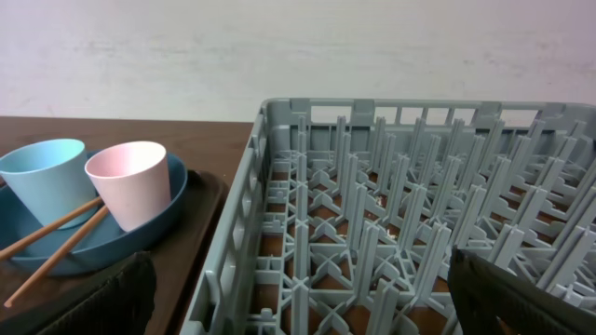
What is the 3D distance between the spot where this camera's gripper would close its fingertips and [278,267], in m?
0.21

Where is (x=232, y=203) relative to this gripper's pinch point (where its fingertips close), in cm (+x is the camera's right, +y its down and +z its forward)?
(-4.8, -0.6, 13.9)

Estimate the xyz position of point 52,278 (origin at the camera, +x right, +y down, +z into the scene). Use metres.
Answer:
(-0.228, 0.106, 0.281)

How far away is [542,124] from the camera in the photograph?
1.357 ft

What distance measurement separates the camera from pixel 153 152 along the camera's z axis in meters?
0.33

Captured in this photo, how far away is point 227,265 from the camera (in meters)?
0.21

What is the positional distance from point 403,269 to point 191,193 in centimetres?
27.1

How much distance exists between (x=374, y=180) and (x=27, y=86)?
0.70m

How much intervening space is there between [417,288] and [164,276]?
23.3 centimetres

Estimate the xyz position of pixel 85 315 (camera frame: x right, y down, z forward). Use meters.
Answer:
(-0.046, 0.033, 0.066)

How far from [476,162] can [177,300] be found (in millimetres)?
376

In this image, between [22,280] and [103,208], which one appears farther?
[103,208]

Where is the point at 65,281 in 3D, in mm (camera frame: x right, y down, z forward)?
(-215, 108, 281)

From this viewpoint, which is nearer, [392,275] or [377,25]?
[392,275]

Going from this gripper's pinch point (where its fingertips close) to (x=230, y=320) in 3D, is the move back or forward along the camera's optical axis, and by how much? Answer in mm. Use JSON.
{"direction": "forward", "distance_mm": 109}

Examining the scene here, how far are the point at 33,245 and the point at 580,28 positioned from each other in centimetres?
82.8

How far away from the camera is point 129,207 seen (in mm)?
302

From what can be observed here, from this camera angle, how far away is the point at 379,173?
413 millimetres

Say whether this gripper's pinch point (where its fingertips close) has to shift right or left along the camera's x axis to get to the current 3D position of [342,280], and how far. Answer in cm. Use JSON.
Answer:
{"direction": "right", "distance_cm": 4.3}

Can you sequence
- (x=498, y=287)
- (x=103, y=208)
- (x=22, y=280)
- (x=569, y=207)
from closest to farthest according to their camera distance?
(x=498, y=287)
(x=22, y=280)
(x=103, y=208)
(x=569, y=207)

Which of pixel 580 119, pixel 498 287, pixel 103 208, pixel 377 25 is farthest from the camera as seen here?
pixel 377 25

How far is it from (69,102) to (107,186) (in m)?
0.46

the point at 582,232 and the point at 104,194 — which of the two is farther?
the point at 104,194

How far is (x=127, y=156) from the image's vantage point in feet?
1.09

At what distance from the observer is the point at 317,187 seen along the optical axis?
1.353ft

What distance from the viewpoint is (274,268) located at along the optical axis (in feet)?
0.95

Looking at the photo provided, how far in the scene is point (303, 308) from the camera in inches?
8.82
